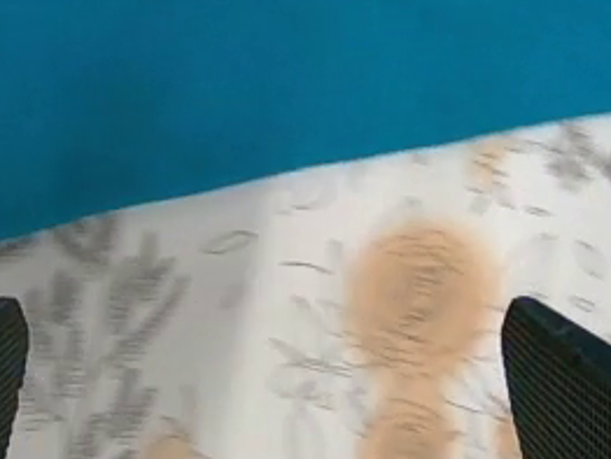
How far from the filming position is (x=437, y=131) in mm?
240

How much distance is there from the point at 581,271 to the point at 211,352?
114 millimetres

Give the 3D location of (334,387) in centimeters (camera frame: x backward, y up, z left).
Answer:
(-24.3, -4.2, -0.7)

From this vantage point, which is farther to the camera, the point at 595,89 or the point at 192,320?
the point at 595,89

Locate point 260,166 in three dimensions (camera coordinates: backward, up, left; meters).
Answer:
(-0.222, 0.015, 0.011)

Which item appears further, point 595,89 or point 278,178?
point 595,89

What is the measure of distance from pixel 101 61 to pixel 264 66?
3.9 centimetres

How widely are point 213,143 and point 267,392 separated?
6.6cm

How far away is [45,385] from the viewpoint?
0.700 ft

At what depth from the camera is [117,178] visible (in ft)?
0.68

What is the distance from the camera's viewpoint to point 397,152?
0.24m

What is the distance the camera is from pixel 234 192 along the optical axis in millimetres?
225

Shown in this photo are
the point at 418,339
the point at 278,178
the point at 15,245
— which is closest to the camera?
the point at 15,245

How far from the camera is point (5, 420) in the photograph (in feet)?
0.46

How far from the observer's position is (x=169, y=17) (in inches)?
8.25

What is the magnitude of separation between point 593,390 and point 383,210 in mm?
132

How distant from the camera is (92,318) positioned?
0.21 m

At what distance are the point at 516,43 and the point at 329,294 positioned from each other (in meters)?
0.08

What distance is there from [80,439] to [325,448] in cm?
6.5

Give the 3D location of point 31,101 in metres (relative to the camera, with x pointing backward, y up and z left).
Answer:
(-0.199, 0.028, 0.060)

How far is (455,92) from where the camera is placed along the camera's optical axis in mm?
240

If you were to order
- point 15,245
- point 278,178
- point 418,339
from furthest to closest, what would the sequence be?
point 418,339 → point 278,178 → point 15,245

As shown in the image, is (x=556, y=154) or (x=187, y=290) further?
(x=556, y=154)
